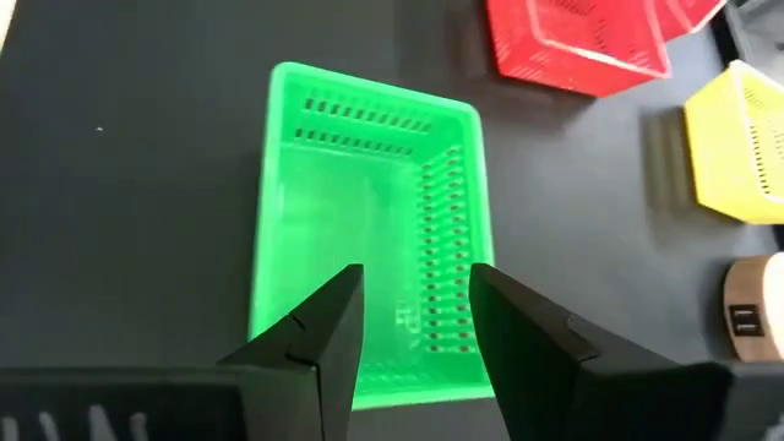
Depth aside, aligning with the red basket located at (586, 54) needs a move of 14.1 centimetres right and 6.7 centimetres up.
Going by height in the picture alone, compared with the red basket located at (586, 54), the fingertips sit lower.
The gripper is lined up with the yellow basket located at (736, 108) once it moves 32.3 centimetres right and 2.2 centimetres up.
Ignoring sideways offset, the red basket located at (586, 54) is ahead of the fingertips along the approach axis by 24.0 centimetres.
